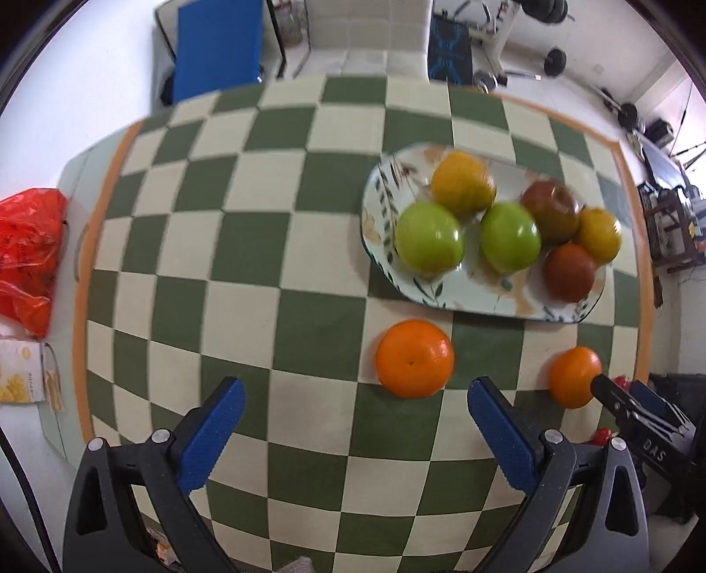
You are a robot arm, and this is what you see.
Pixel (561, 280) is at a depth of 19 cm.
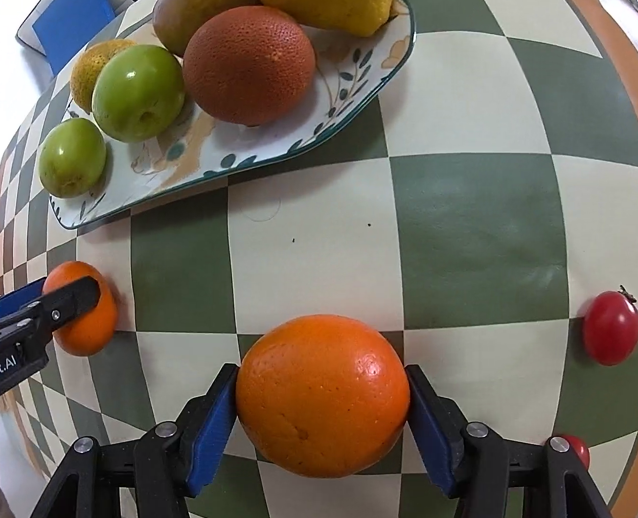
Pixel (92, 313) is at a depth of 13 cm.
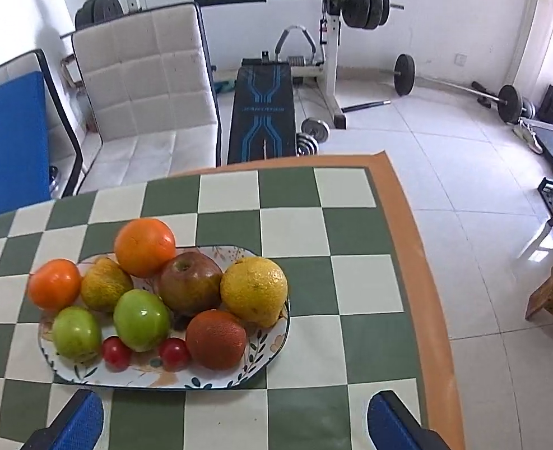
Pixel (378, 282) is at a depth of 38 cm.
